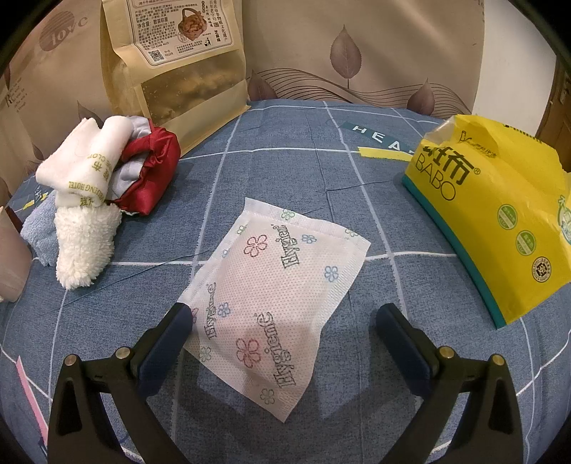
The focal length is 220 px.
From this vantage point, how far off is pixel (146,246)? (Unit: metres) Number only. 0.135
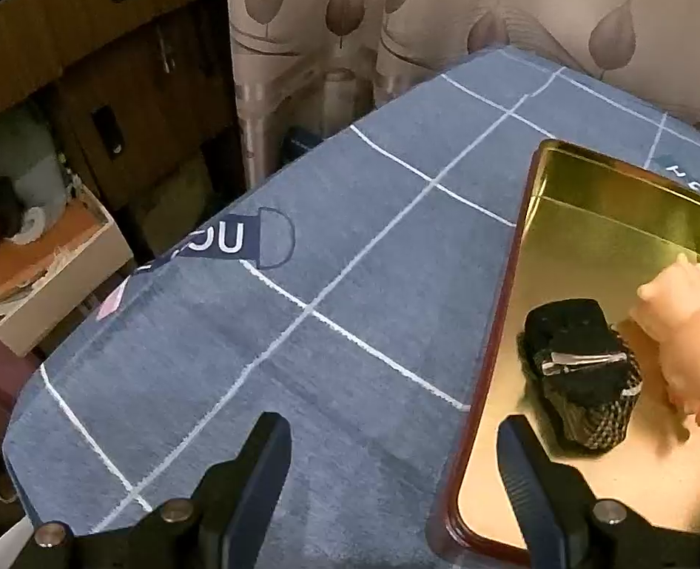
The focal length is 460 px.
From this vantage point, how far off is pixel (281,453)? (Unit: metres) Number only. 0.108
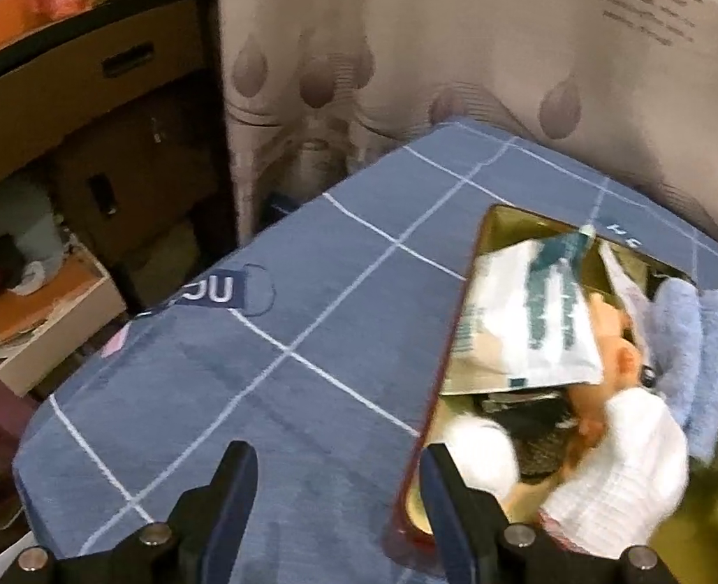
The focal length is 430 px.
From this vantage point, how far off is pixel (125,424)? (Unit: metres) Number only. 0.203
